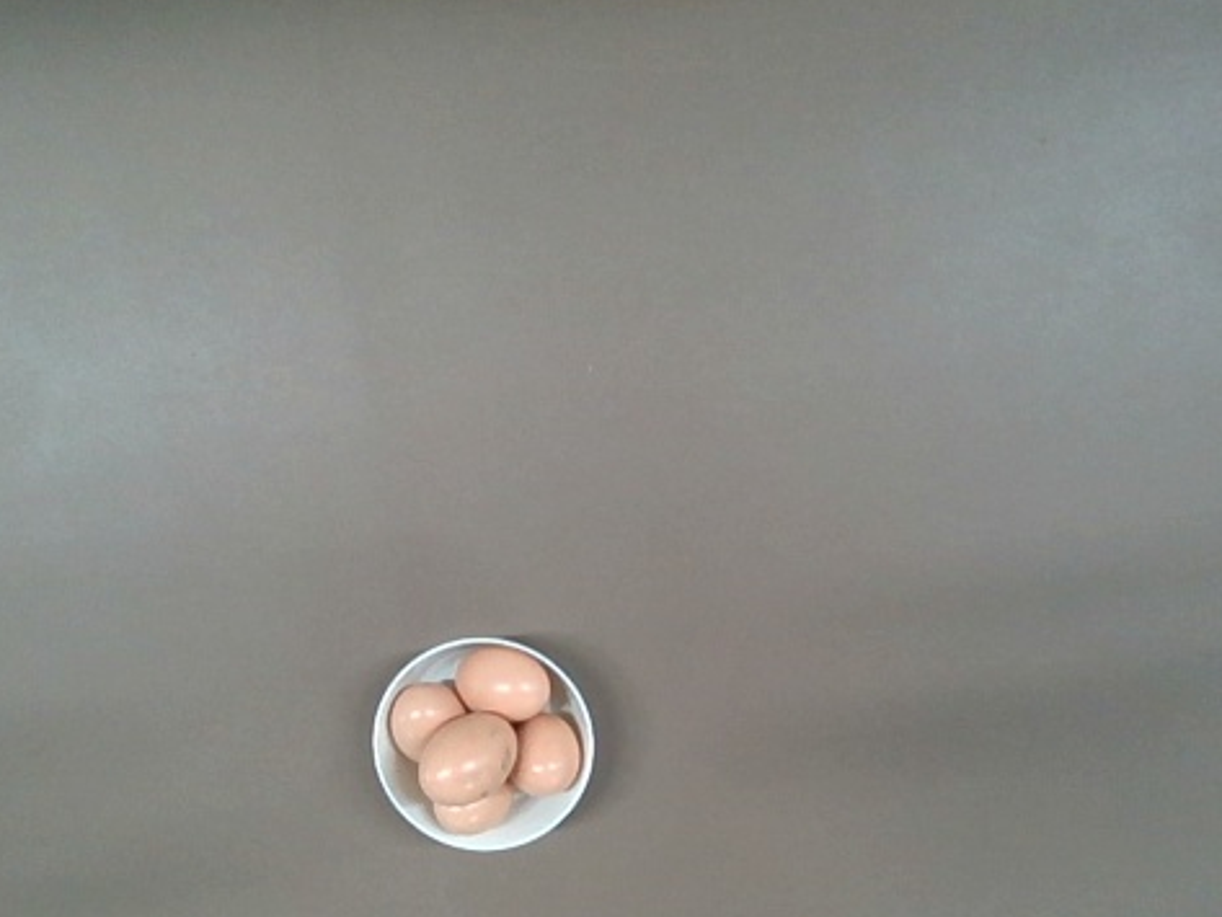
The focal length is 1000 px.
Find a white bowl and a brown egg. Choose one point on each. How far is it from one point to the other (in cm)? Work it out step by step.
White bowl: at (536, 817), depth ≈ 54.9 cm
Brown egg: at (466, 760), depth ≈ 51.1 cm
Offset in the image plane ≈ 5.1 cm
Depth offset = 54.9 - 51.1 = 3.8 cm
Distance = √(offset in the image plane² + depth offset²) = √(5.1² + 3.8²) = 6.4 cm
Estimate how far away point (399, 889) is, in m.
0.607
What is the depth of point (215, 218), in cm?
54.3
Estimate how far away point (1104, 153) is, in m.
0.529
